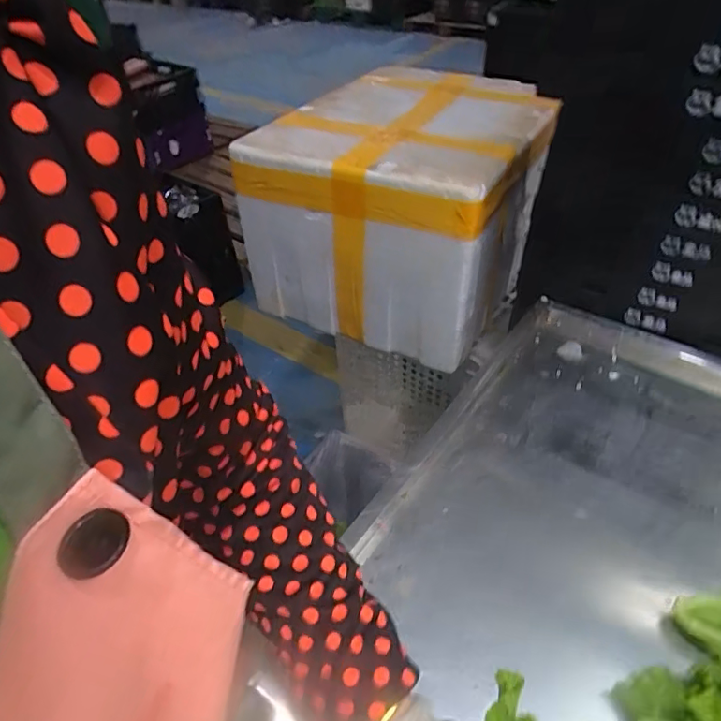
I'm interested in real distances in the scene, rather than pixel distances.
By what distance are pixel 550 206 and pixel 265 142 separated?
0.477 m

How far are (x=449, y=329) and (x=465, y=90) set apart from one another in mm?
609

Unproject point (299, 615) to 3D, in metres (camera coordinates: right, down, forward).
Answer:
(-0.038, 0.156, 0.327)

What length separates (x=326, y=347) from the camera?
1880 millimetres

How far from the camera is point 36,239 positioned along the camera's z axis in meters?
0.156

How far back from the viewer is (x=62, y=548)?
17.3 cm

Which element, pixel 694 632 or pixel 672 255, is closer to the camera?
pixel 694 632

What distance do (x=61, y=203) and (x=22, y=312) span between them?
0.035m

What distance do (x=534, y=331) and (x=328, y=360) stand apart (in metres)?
1.135

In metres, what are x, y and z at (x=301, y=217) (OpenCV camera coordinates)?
(-0.101, -0.243, 0.907)

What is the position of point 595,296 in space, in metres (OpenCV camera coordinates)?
(0.326, -0.089, 0.742)

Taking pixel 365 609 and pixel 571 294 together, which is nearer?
pixel 365 609

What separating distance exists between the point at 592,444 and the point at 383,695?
39.8 cm

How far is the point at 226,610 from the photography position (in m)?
0.247

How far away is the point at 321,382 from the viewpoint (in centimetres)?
177.1

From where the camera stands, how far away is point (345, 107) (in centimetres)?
102.4

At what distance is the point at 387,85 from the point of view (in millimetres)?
1180

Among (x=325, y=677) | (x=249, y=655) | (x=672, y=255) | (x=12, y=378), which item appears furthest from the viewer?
(x=672, y=255)

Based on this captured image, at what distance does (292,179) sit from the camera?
2.860 ft

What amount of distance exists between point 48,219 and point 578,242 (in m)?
0.712

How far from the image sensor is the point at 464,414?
2.134 feet

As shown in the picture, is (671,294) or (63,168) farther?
(671,294)

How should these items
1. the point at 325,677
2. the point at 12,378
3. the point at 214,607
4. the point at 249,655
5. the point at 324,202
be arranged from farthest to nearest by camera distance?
the point at 324,202 → the point at 249,655 → the point at 325,677 → the point at 214,607 → the point at 12,378
